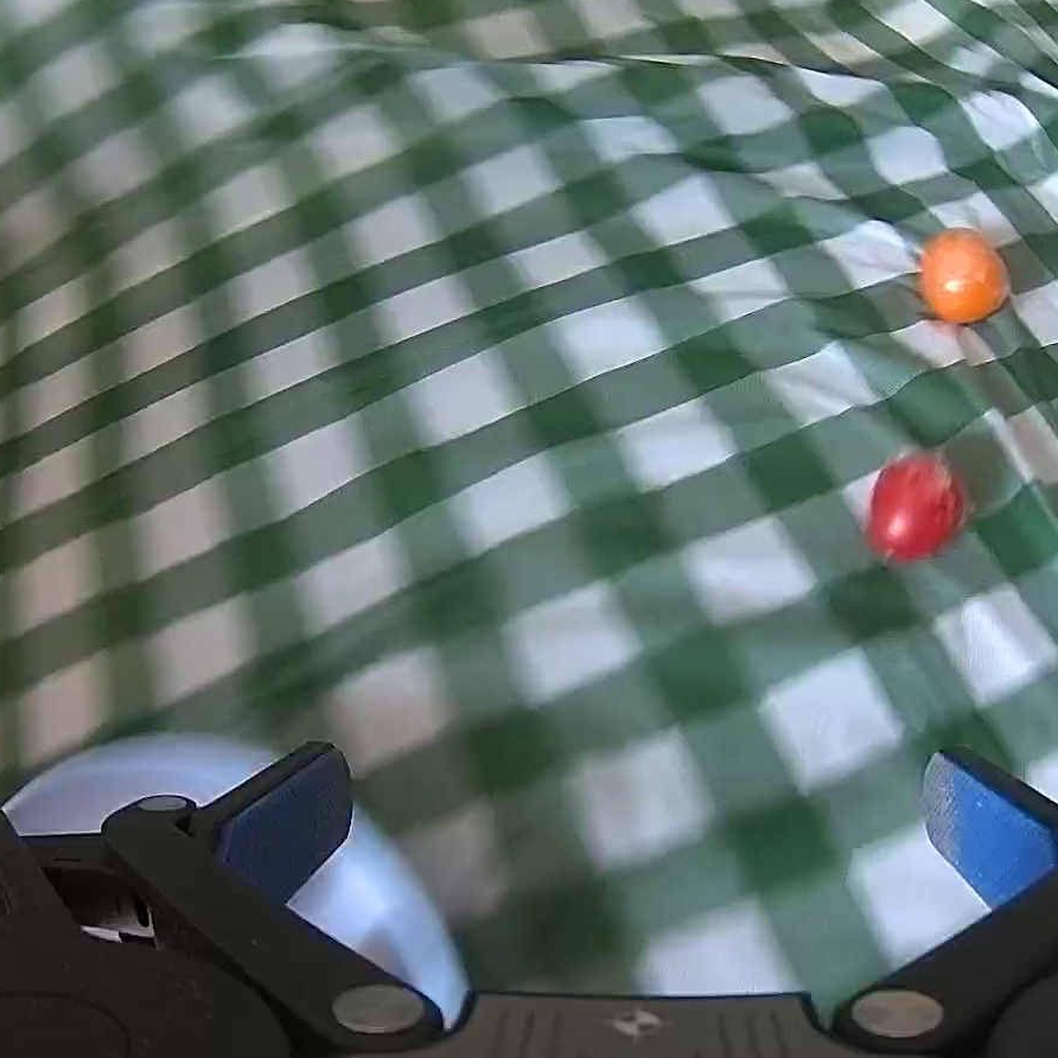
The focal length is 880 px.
Suppose two grippers wait at opposite side edges of the image. Which one, right or left, has the longer reach to the small red fruit located at <916, 508>?
Answer: left
If this photo were rotated 180 degrees, which would then sit nearer the bottom edge, the small red fruit located at <916, 508> or the small orange fruit located at <963, 276>?
Answer: the small orange fruit
